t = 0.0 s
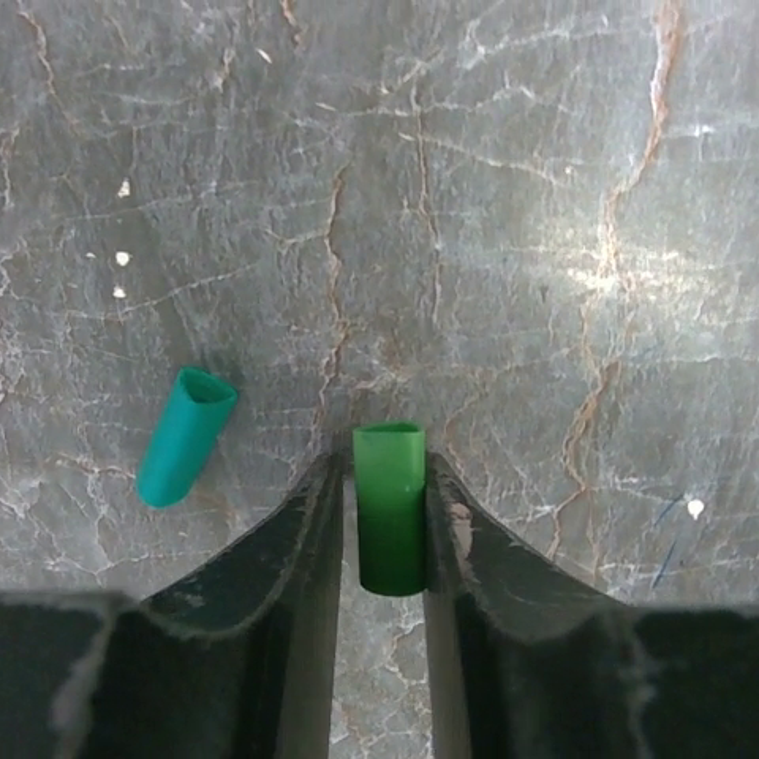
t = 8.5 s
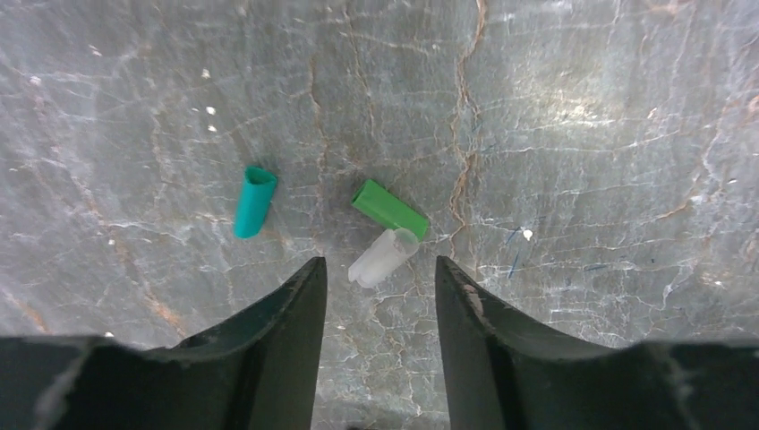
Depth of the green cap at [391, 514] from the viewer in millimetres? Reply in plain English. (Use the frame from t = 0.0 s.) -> Roughly 122 millimetres from the viewpoint.
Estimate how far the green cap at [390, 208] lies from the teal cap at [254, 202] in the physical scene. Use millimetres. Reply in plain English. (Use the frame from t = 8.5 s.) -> About 55 millimetres, straight-line.
